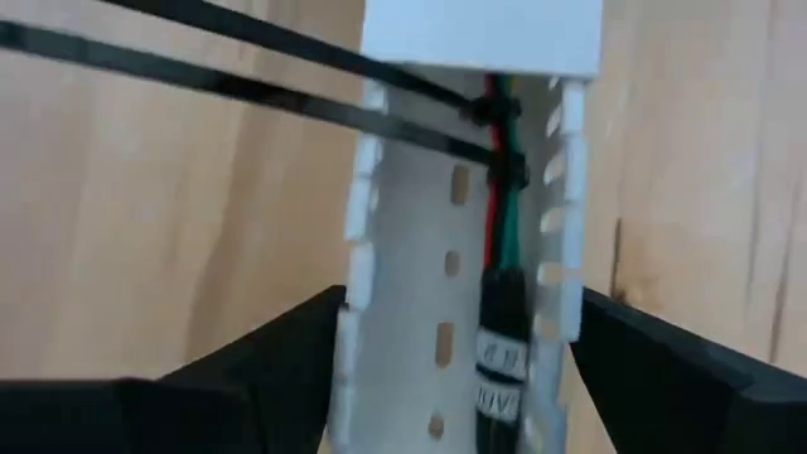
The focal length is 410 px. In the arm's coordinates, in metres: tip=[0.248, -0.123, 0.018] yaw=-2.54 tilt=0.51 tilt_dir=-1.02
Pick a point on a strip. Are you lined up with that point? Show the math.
Strip: pixel (382, 71)
Spot straight below the gripper: (440, 302)
Gap right in the picture ≈ -0.016 m
Gap up in the picture ≈ 0.052 m
Picture right, in the arm's axes = (cos(yaw), sin(yaw)) = (cos(-2.54), sin(-2.54)) = (-0.824, -0.566)
Picture up, in the arm's axes = (-sin(yaw), cos(yaw)) = (0.566, -0.824)
Move = gap right * picture right + gap up * picture up = -0.016 * (-0.824, -0.566) + 0.052 * (0.566, -0.824) = (0.043, -0.034) m
Target = tip + move = (0.248, -0.123) + (0.043, -0.034) = (0.291, -0.157) m
Length of the move = sqrt(0.043^2 + (-0.034)^2) = 0.055 m
Lined up (within 0.02 m)? 0.055 >= 0.02, so no
